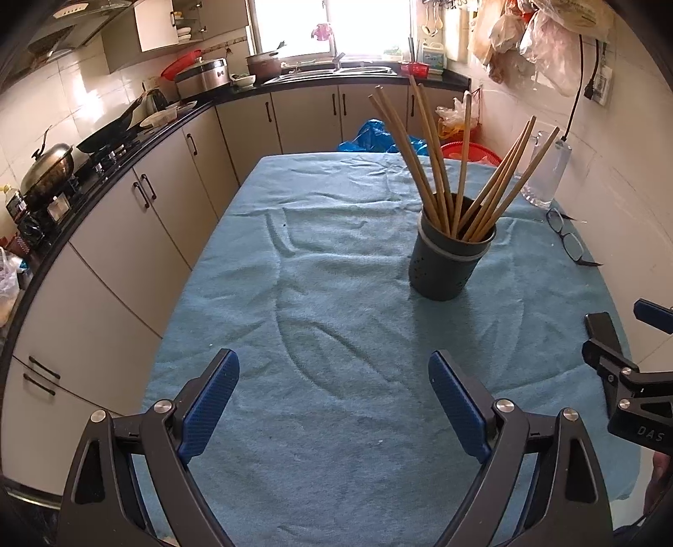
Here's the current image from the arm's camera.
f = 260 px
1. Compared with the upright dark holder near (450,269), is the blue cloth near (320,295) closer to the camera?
no
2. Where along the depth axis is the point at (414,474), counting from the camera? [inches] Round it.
~7 inches
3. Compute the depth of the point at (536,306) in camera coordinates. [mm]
~268 millimetres
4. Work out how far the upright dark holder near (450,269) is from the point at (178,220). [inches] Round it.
~47 inches
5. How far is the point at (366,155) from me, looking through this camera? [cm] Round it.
~52 centimetres
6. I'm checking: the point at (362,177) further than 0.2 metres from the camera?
yes
